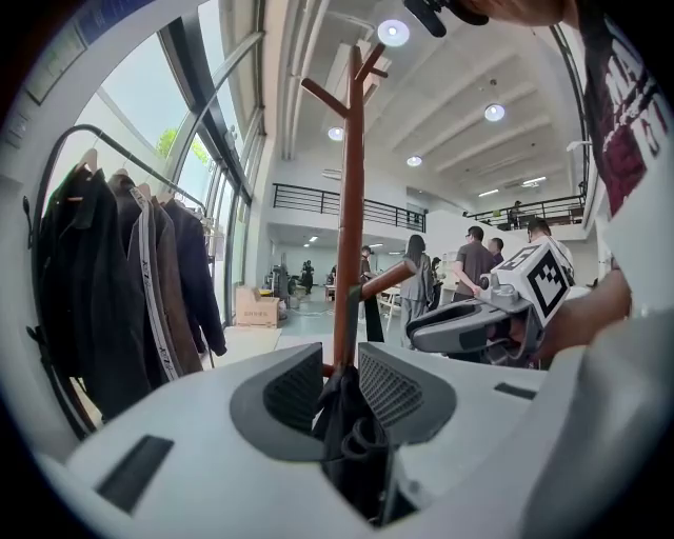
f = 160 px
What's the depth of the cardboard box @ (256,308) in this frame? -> Looking through the camera, the cardboard box @ (256,308) is about 245.4 centimetres away.
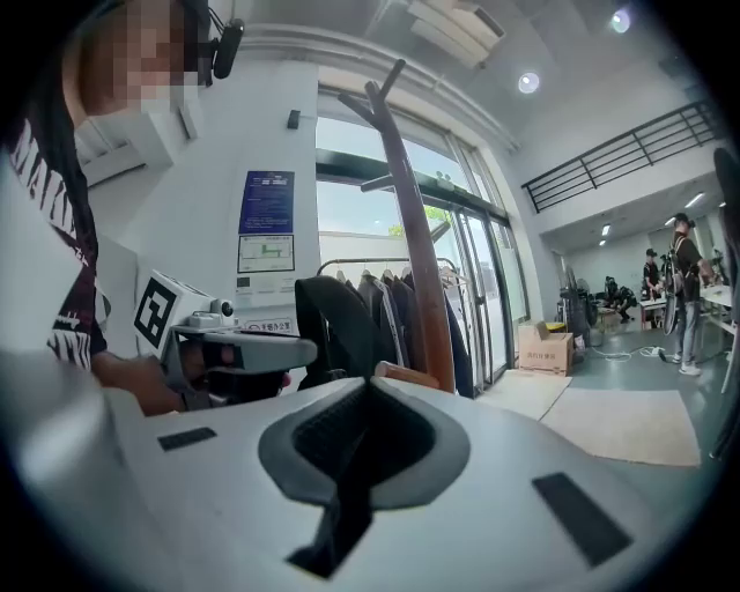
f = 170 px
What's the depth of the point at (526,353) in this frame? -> Looking through the camera, the point at (526,353) is about 190.3 centimetres away.
